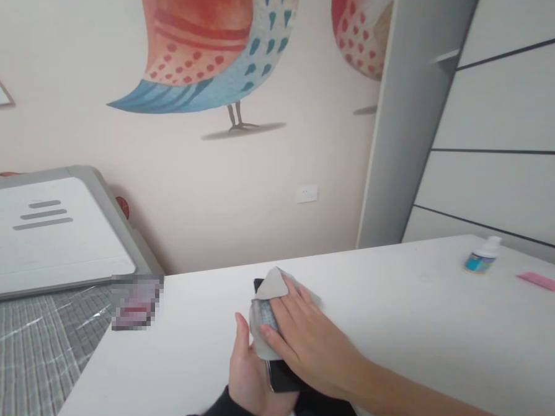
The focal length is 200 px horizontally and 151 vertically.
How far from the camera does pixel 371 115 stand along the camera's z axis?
81.5 cm

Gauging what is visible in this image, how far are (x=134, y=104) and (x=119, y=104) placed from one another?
0.157ft

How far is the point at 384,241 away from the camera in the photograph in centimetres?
105.8

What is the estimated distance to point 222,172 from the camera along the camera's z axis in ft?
2.491

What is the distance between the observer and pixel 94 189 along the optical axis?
1.660 feet

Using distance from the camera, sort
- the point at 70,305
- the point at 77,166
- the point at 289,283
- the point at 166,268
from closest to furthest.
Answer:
1. the point at 289,283
2. the point at 77,166
3. the point at 70,305
4. the point at 166,268

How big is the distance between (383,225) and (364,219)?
7.7 cm

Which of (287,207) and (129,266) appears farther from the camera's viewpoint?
(287,207)

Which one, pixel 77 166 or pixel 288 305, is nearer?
pixel 288 305

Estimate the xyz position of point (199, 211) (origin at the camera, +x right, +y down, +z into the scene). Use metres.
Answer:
(-0.332, 0.020, 0.796)

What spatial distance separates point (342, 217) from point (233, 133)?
695mm

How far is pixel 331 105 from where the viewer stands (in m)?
0.757

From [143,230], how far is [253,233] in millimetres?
502

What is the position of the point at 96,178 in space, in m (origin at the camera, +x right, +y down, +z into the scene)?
(-0.561, -0.129, 0.502)

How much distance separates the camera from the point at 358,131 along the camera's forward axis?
83.7cm

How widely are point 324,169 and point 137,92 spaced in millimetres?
742

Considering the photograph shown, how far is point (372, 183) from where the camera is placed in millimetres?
928

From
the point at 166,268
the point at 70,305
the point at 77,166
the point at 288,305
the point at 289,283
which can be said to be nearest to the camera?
the point at 288,305

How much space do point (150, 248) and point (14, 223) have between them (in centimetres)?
48.1

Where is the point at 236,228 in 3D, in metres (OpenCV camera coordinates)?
(-0.188, 0.125, 0.896)

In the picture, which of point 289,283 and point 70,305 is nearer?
point 289,283

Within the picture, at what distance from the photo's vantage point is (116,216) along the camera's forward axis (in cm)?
56.4

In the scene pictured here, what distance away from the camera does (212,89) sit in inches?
24.03
